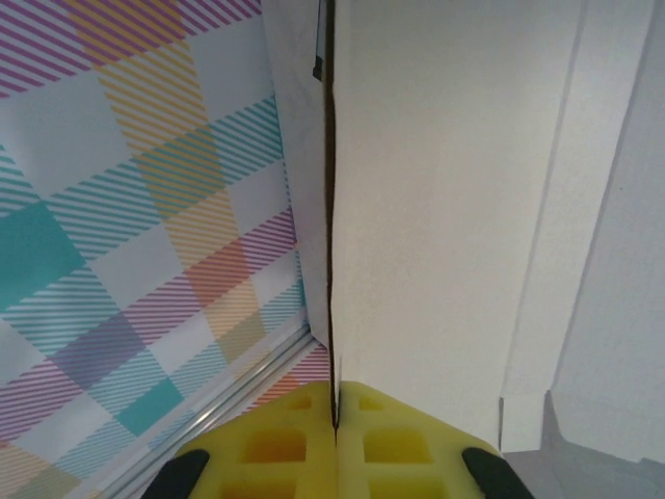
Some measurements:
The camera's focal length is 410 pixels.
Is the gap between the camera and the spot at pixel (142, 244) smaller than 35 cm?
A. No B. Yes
A
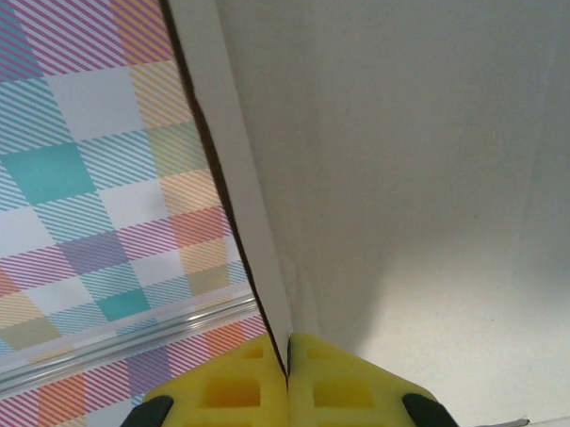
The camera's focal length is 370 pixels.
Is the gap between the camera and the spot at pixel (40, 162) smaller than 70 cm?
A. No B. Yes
B
